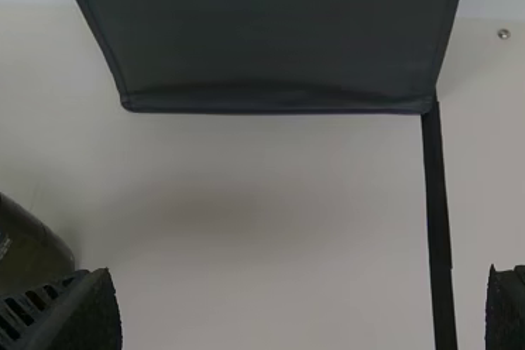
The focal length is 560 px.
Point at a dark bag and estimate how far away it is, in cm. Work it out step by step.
Location: (218, 9)
Opposite edges: (83, 11), (453, 11)
Size in the image = 453 - 83 = 370 px
Actual size ≈ 28.8 cm
Depth = focal length * actual size / size in the image = 560 * 28.8 / 370 = 43.6 cm
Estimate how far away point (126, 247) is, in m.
0.467
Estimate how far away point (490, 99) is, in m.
0.553
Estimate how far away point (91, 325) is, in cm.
10.3
